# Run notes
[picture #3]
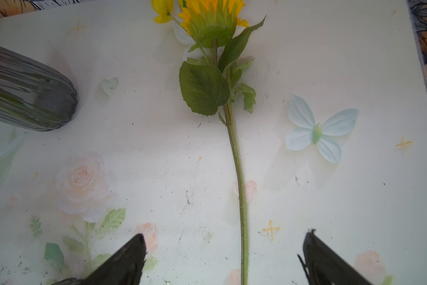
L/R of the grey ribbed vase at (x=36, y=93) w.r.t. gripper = left
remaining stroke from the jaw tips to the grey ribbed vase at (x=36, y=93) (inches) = 7.2
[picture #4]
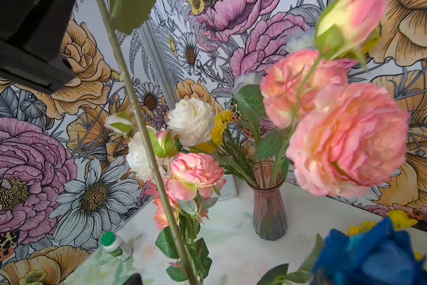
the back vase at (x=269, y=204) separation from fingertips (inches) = 17.1
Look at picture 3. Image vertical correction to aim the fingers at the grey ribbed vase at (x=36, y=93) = up
